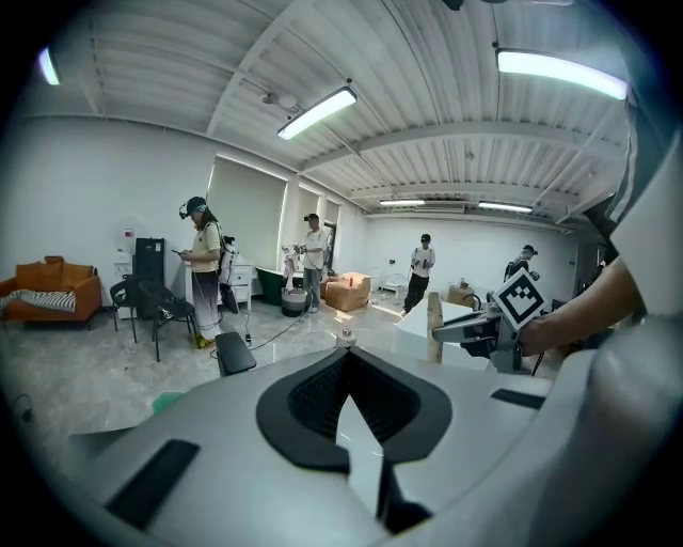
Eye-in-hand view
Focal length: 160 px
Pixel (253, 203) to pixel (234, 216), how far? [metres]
roughly 0.45 m

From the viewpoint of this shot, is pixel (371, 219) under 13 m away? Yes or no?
yes

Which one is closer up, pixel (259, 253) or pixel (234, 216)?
pixel (234, 216)

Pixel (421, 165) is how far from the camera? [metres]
roughly 2.44 m

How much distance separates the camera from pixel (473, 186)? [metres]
roughly 2.46 m

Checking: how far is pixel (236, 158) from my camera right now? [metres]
roughly 2.15 m

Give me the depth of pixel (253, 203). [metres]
roughly 2.65 m

